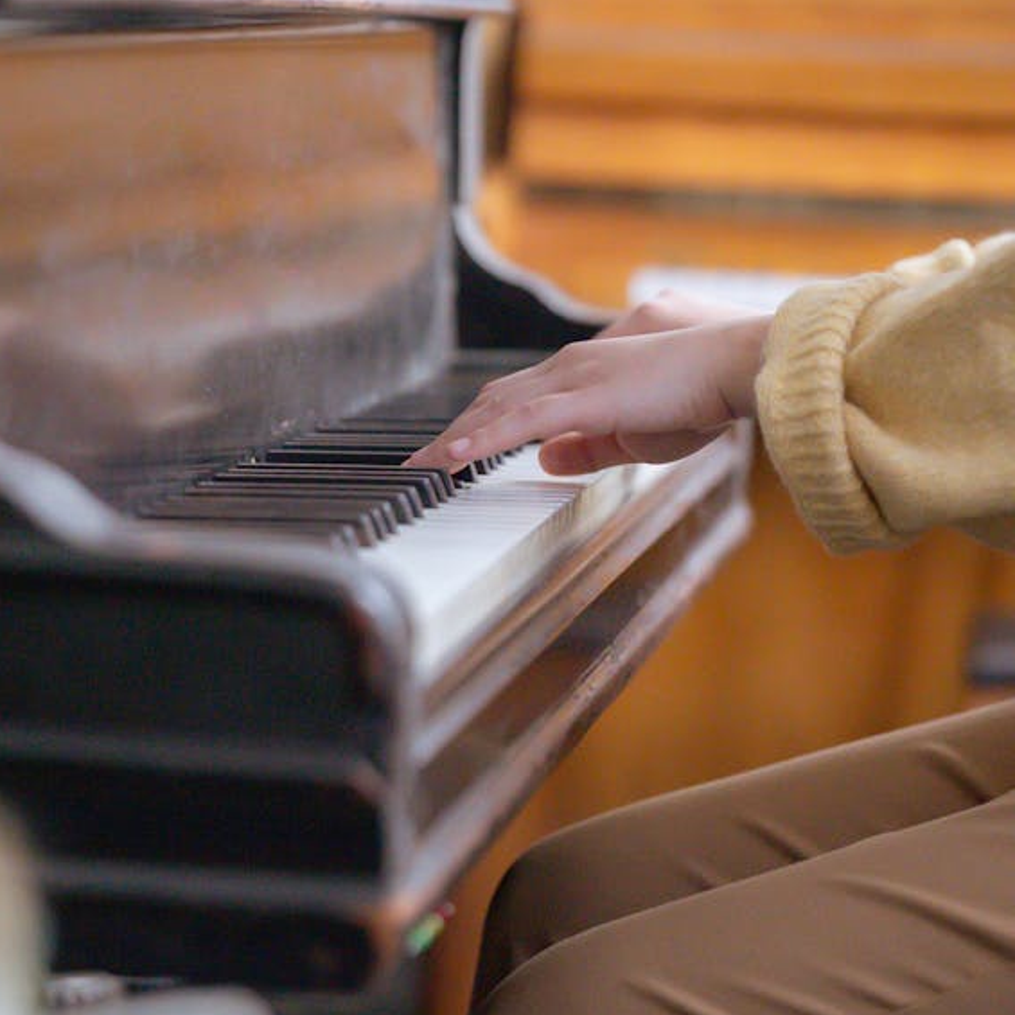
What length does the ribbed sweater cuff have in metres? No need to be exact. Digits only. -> 0.1
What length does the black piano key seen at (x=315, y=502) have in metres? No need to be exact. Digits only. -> 0.1
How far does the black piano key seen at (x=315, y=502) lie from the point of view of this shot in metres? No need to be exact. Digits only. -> 1.5
